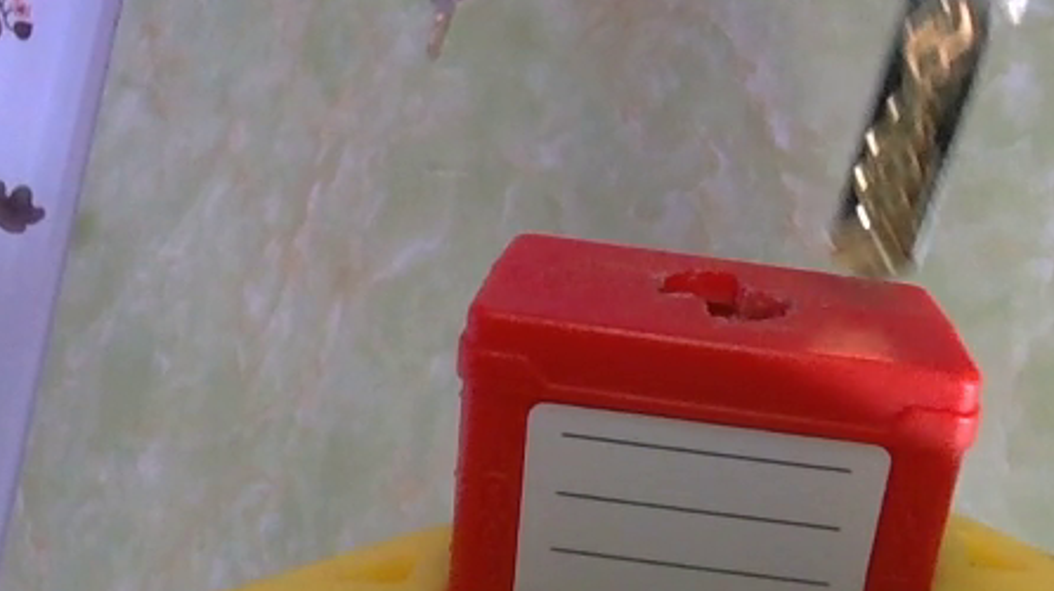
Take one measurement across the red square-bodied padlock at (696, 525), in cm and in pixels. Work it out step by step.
Actual size ≈ 3.6 cm
Edges: (458, 508), (939, 543)
Apparent size = √((939 - 458)² + (543 - 508)²) = 482 px
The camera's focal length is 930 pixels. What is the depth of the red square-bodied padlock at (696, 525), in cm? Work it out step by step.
Distance from the camera = focal length × actual size / apparent size = 930 × 3.6 / 482 = 6.9 cm
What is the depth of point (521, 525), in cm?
7.1
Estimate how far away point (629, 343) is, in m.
0.067
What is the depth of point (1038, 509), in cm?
24.5
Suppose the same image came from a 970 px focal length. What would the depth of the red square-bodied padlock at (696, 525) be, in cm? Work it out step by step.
Distance from the camera = focal length × actual size / apparent size = 970 × 3.6 / 482 = 7.2 cm
